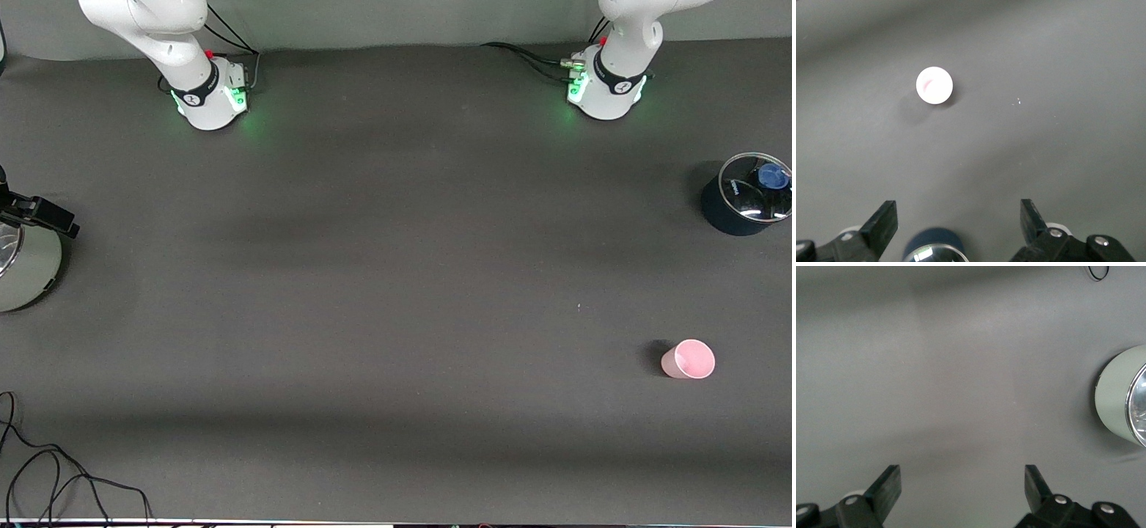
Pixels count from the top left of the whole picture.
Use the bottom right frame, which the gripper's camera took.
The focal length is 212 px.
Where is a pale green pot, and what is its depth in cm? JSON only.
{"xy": [1119, 393], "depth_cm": 46.9}
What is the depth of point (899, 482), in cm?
16.5
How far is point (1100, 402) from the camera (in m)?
0.53
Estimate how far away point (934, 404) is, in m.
0.56
